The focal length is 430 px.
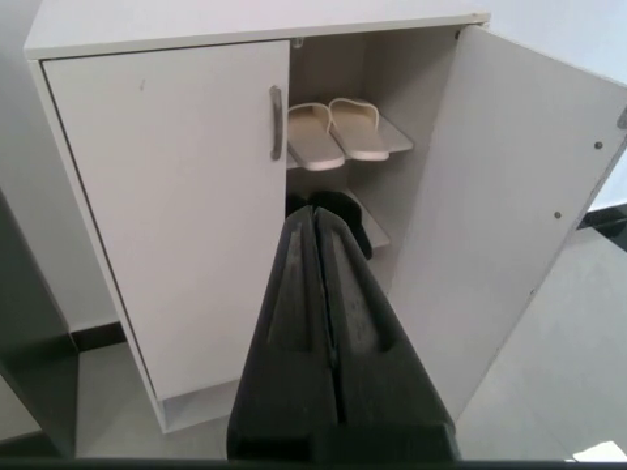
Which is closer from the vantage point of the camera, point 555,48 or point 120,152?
point 120,152

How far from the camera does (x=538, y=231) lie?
46.7 centimetres

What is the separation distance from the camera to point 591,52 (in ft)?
2.995

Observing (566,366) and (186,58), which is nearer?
(186,58)

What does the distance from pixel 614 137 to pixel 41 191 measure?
73.2 centimetres

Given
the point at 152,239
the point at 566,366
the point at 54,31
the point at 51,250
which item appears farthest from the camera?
the point at 566,366

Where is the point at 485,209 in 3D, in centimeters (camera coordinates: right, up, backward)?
(20.2, 3.0, -53.0)

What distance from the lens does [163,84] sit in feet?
1.246

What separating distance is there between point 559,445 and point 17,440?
0.958 meters

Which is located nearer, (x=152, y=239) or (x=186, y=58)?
(x=186, y=58)

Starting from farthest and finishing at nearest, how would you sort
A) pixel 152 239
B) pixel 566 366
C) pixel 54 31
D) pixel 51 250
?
pixel 566 366 > pixel 51 250 > pixel 152 239 > pixel 54 31

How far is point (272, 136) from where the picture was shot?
1.500 feet

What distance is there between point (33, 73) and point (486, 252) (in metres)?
0.505

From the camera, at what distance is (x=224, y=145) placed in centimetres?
44.2

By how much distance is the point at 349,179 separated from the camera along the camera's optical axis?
0.845 meters

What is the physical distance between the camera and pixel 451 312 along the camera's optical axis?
24.88 inches

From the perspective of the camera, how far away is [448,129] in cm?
55.7

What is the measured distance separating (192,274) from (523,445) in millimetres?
716

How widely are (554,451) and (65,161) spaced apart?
942 mm

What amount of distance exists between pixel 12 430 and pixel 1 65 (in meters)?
0.528

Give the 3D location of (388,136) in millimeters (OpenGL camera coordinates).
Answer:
(105, 140, -630)

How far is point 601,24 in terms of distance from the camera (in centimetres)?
87.5

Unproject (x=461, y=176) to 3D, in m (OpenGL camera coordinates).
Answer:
(0.182, 0.071, -0.553)
